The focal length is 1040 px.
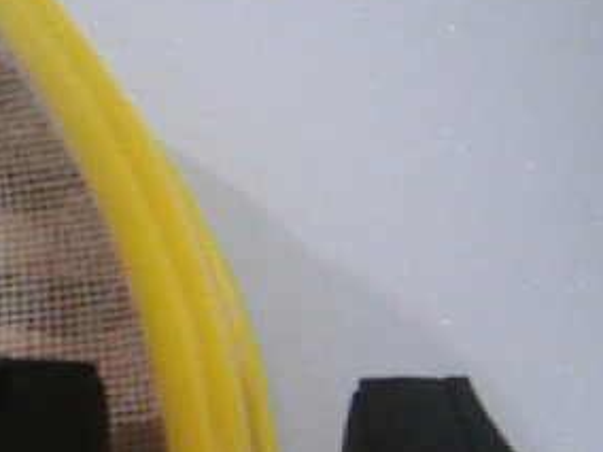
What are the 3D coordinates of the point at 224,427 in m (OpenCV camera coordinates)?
(-0.008, 0.020, 0.103)

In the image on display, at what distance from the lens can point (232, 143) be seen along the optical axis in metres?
0.244

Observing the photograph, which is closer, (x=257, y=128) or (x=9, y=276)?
(x=9, y=276)

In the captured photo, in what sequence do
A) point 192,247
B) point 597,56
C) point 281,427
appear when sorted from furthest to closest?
1. point 597,56
2. point 281,427
3. point 192,247

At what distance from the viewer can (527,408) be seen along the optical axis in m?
0.233

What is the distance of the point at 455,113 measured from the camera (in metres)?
0.247

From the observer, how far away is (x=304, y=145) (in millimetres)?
244

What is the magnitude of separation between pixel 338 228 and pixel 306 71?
1.54 inches

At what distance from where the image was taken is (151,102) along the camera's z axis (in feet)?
0.807

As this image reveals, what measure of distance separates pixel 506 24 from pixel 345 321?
8.2cm

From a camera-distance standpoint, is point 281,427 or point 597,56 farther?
point 597,56

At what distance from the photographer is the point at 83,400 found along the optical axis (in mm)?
105

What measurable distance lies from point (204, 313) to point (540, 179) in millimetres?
154

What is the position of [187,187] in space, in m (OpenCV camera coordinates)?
(-0.027, -0.009, 0.242)

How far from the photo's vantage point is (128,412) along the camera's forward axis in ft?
0.470

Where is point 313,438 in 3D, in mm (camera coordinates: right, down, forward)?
(2, 46, 230)

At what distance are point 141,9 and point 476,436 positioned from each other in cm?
17.4

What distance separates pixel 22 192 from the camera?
0.151 metres

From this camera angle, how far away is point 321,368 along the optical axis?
23.3 centimetres

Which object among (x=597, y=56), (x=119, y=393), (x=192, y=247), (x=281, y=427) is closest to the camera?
(x=192, y=247)

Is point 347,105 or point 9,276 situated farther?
point 347,105

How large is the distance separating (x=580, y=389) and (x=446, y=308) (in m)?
0.033
